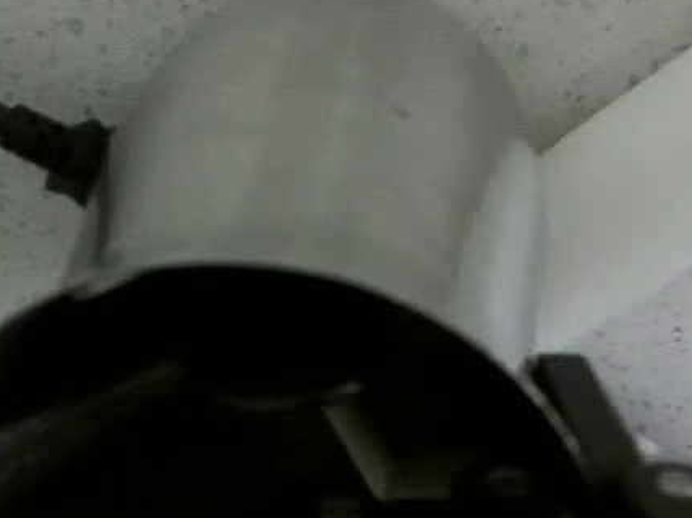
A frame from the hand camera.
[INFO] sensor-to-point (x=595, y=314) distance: 11.7 inches
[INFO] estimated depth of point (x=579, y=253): 11.4 inches
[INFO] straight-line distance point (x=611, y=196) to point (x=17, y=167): 6.0 inches
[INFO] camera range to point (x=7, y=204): 12.6 inches
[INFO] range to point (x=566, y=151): 11.4 inches
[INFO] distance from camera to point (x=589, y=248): 11.3 inches
